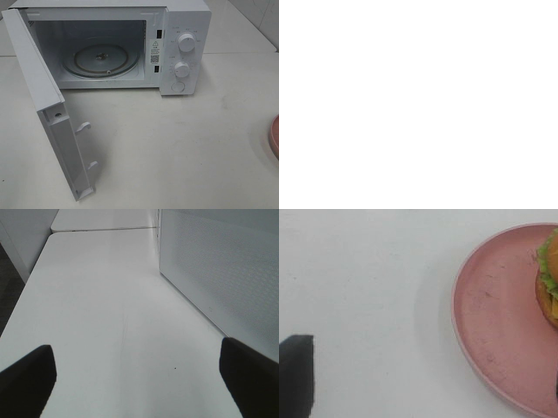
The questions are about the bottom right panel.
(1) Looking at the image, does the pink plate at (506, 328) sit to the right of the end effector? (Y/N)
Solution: Y
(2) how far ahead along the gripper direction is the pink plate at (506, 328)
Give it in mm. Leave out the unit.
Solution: 239
